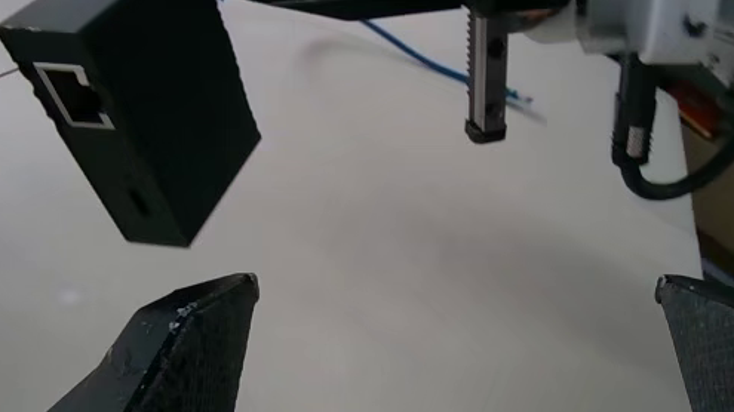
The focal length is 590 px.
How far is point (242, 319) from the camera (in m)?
0.10
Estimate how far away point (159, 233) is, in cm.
13.2
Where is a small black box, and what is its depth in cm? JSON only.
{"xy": [123, 49], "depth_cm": 10.7}
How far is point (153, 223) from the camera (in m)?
0.13
